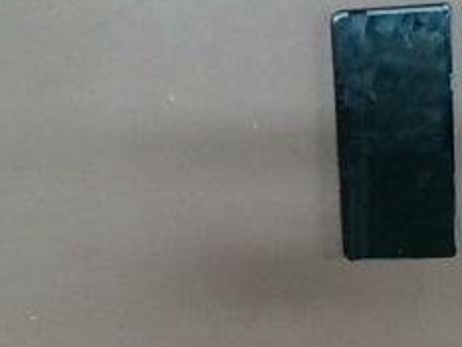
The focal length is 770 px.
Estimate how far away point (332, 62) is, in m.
0.47
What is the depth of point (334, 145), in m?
0.48
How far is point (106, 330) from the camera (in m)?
0.51
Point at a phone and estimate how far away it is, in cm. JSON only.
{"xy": [393, 52], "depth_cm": 45.8}
